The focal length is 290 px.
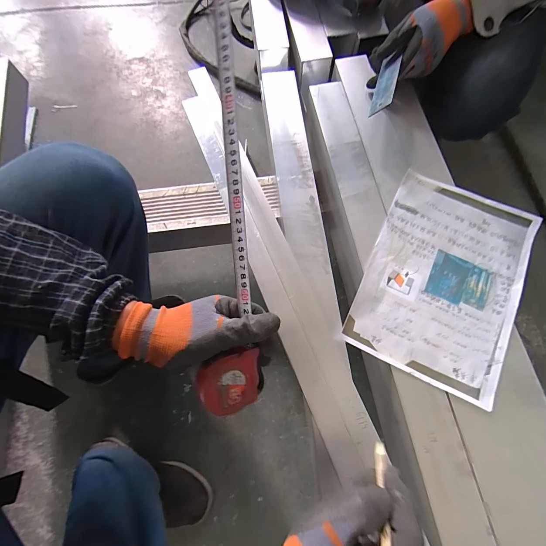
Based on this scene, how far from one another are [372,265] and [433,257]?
0.10 metres

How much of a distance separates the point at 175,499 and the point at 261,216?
566 millimetres

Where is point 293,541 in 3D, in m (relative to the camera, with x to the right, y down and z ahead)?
(0.016, 0.217, 0.236)

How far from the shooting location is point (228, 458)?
2.080 ft

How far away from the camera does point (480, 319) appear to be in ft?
1.33

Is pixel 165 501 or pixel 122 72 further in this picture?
pixel 122 72

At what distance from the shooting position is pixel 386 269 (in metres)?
0.42

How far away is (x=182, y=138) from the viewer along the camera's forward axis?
35.51 inches

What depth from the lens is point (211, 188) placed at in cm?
60.7

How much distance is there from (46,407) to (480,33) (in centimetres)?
89.9

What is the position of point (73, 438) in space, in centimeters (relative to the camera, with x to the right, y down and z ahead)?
(-44.5, 36.8, 65.2)

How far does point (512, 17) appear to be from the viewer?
0.47 m

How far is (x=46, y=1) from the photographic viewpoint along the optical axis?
1.18 m

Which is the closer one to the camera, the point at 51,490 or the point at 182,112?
the point at 51,490

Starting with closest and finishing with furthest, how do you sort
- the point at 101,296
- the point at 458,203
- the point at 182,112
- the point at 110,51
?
the point at 101,296 → the point at 458,203 → the point at 182,112 → the point at 110,51

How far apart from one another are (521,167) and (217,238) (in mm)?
863

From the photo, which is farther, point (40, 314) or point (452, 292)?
point (452, 292)

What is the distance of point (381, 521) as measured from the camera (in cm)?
23.2

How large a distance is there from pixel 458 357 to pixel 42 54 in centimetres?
149.7

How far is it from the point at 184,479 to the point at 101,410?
9.74 inches

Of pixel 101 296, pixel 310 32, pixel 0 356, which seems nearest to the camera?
pixel 101 296

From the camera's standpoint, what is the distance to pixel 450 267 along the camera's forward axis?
0.43m

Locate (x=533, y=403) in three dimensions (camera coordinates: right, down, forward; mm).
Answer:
(327, 164, 368)
